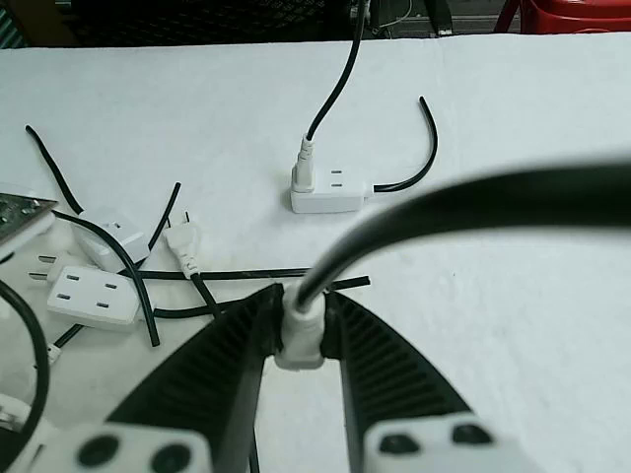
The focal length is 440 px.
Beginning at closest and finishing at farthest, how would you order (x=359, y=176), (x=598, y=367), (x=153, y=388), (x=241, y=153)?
(x=153, y=388) < (x=598, y=367) < (x=359, y=176) < (x=241, y=153)

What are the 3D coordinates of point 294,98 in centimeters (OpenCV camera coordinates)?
(-2.6, -11.6, 37.2)

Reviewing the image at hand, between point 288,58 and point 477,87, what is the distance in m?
0.167

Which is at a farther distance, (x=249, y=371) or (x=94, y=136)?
(x=94, y=136)

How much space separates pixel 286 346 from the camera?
127 millimetres

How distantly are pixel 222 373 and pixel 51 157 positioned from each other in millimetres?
326

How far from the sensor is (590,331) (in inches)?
9.90

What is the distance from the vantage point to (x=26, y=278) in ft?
0.934

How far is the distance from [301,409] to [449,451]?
6.88 inches

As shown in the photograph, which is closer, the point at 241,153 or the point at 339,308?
the point at 339,308

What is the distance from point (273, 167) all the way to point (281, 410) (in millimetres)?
173

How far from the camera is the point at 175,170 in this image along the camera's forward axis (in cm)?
33.1

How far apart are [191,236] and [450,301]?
0.549 ft

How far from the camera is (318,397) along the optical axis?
0.780 feet

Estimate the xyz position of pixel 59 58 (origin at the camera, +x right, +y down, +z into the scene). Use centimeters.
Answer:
(-24.8, -16.7, 41.6)

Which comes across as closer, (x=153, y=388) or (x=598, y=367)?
(x=153, y=388)

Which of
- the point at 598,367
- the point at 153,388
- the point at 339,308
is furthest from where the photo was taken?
the point at 598,367

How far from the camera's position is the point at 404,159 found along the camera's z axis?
1.077 ft

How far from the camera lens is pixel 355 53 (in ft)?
0.688

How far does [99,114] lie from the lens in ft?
1.210

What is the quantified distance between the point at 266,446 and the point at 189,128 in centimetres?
24.5

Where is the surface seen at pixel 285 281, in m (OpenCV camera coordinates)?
(-0.025, 0.027, 0.274)

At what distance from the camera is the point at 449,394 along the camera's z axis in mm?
88
